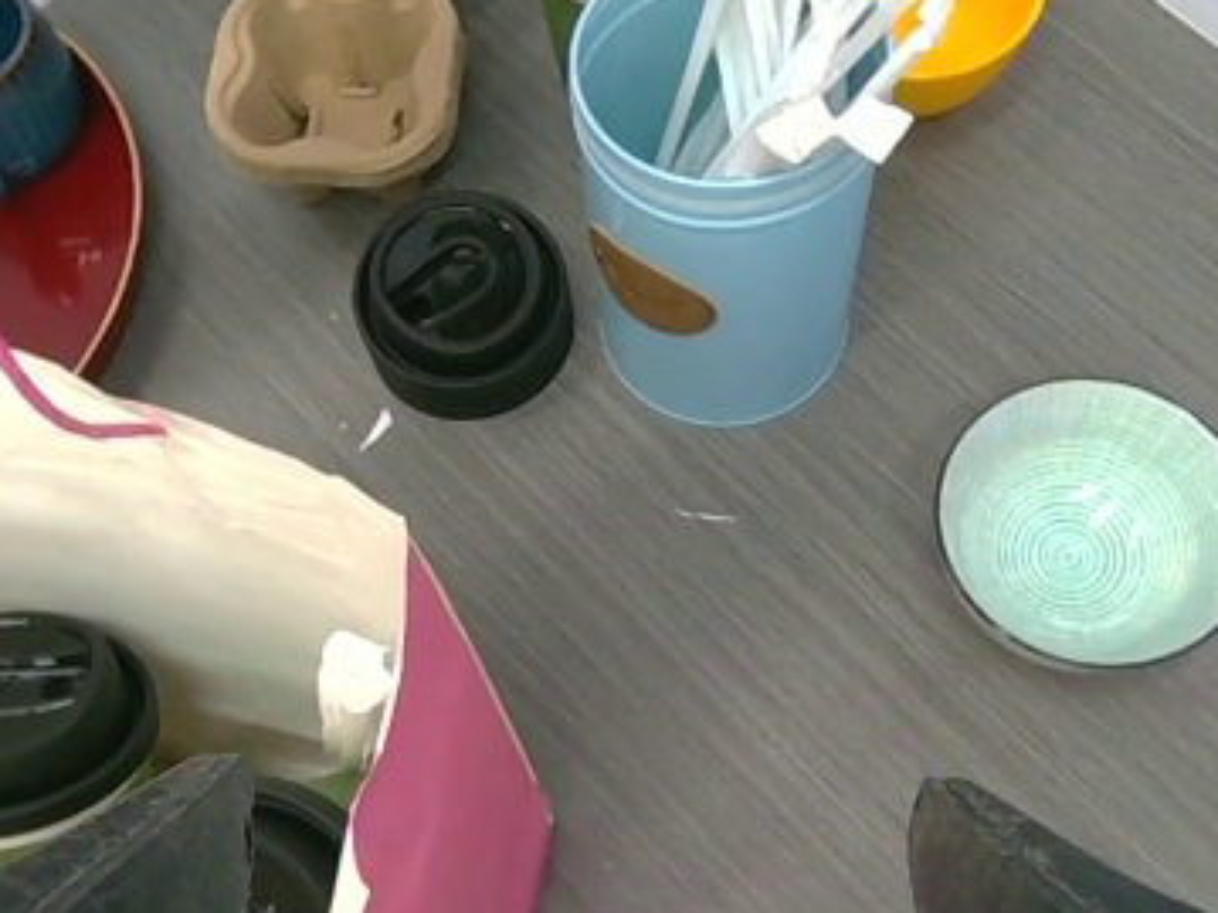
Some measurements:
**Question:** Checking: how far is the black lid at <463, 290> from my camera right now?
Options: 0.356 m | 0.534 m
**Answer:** 0.534 m

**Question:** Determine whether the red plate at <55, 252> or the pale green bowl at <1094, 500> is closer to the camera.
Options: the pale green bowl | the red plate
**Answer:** the pale green bowl

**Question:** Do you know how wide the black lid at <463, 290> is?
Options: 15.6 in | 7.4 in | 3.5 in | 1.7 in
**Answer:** 3.5 in

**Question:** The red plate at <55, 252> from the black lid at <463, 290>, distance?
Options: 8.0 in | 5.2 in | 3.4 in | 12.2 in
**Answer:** 8.0 in

